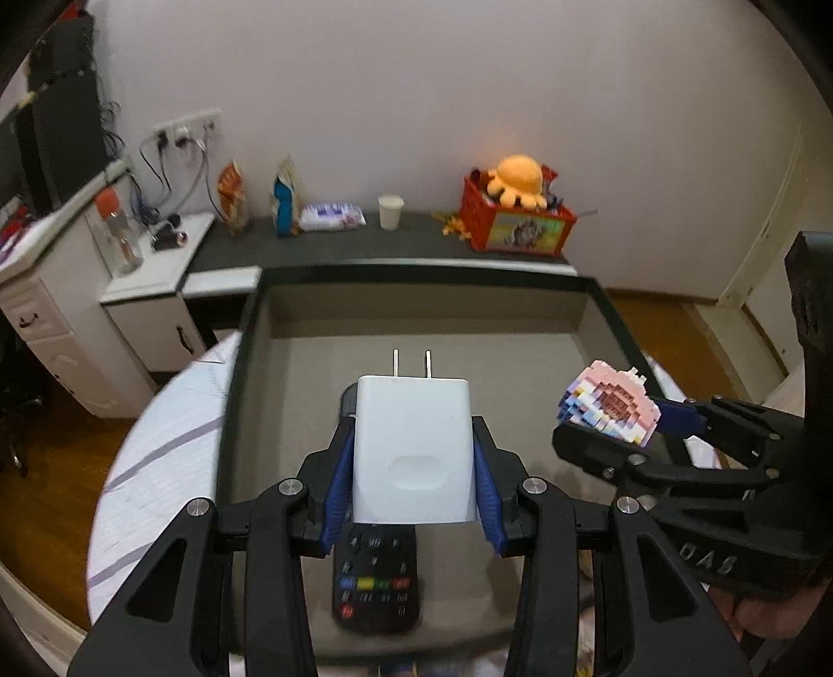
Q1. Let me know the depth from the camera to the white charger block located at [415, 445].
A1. 10 centimetres

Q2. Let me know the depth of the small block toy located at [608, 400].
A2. 13 centimetres

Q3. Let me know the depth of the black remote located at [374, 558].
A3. 14 centimetres

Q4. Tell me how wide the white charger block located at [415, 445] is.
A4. 4 centimetres

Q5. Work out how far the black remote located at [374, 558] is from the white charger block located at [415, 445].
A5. 9 centimetres

